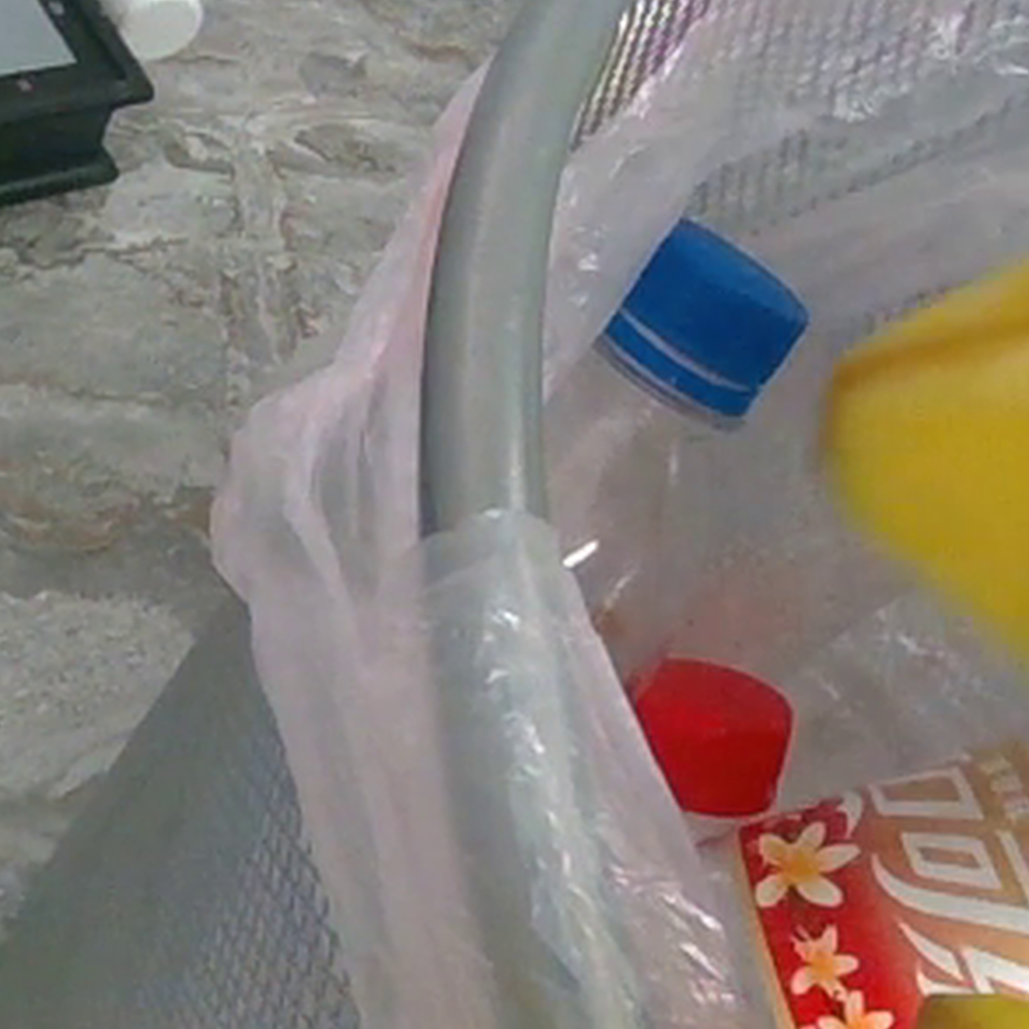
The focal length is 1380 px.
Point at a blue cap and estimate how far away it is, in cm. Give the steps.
Pixel: (701, 316)
Edge pixels: (661, 395), (750, 261)
Apparent size = sqrt((750 - 661)**2 + (395 - 261)**2) = 161 px
Actual size ~ 2.4 cm
Depth = focal length * actual size / apparent size = 1380 * 2.4 / 161 = 20.6 cm
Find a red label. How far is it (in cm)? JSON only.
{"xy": [925, 946], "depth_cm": 19.1}
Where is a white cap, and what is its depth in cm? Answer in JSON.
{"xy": [155, 1], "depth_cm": 44.0}
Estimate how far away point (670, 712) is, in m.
0.243
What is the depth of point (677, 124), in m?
0.176
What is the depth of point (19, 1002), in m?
0.290
